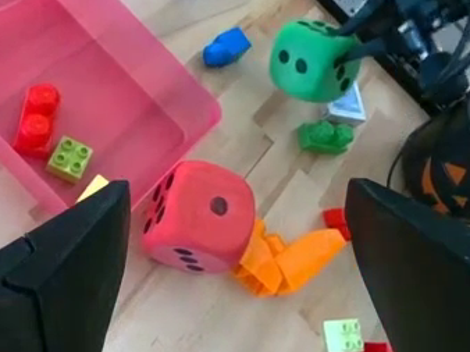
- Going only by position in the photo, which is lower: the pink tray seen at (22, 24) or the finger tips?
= The finger tips
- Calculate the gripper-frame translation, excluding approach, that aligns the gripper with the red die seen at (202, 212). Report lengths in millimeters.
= left 10, down 150
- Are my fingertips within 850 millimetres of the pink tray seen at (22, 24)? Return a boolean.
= True
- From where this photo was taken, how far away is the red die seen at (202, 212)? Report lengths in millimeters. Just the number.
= 383
